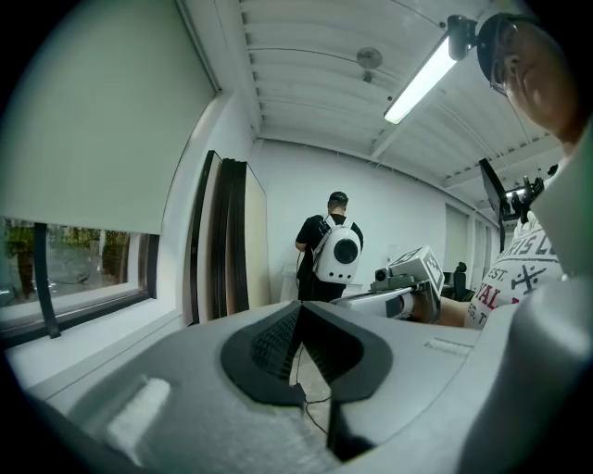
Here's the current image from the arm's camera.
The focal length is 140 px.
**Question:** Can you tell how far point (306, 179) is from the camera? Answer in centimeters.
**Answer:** 217 centimeters

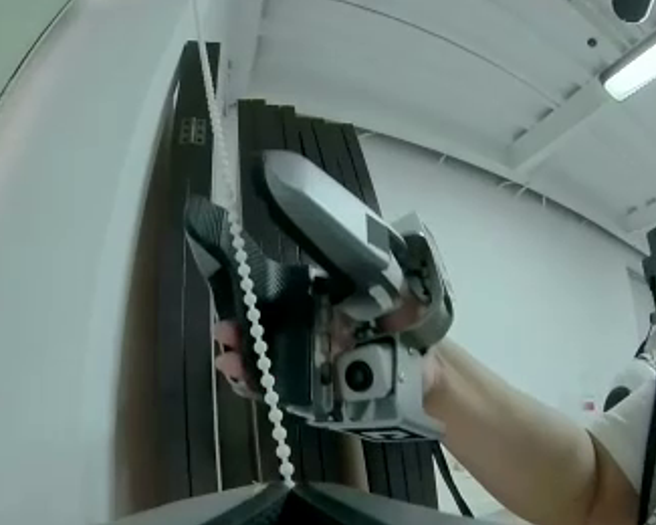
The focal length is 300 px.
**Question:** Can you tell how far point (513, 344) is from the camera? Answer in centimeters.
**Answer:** 184 centimeters

